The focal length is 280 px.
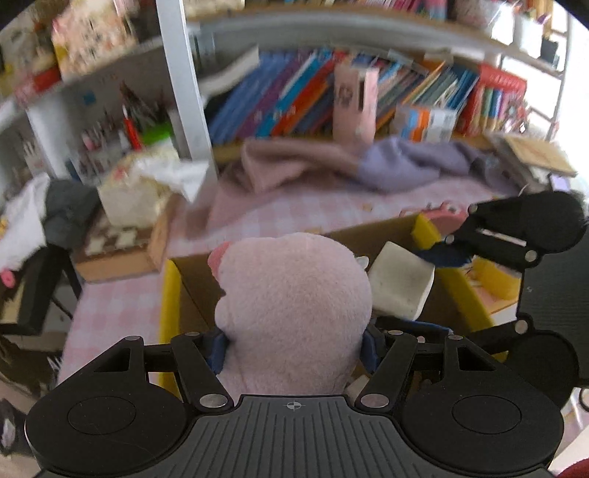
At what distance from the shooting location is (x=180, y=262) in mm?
222

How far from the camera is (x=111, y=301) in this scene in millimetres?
324

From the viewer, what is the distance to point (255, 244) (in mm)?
106

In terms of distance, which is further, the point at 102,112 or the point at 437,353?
the point at 102,112

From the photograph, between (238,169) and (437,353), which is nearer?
(437,353)

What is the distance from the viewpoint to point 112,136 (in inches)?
21.77

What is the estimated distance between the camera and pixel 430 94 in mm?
511

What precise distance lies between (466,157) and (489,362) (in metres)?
0.571

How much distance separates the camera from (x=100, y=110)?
583 millimetres

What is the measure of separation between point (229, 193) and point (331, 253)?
337mm

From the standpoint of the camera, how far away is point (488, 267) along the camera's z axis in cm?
29.5

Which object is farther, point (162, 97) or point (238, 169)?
point (162, 97)

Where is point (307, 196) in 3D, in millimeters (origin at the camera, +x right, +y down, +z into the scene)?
(21, -73, 464)

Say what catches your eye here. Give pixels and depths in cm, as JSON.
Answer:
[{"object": "open cardboard box", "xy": [191, 279], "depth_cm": 23.5}, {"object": "smaller cardboard box", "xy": [124, 250], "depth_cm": 33.0}, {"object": "white shelf post", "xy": [183, 92], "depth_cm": 38.5}, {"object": "pink plush toy", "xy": [294, 305], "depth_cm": 9.5}, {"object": "pink checked cloth", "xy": [313, 209], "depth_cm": 43.8}, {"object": "white block", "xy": [399, 285], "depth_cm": 17.3}]

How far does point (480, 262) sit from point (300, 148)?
0.328 metres

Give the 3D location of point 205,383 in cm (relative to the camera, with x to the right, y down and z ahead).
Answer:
(-2.3, 3.8, 6.2)

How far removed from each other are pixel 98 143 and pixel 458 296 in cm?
77.6

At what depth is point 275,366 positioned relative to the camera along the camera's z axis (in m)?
0.092
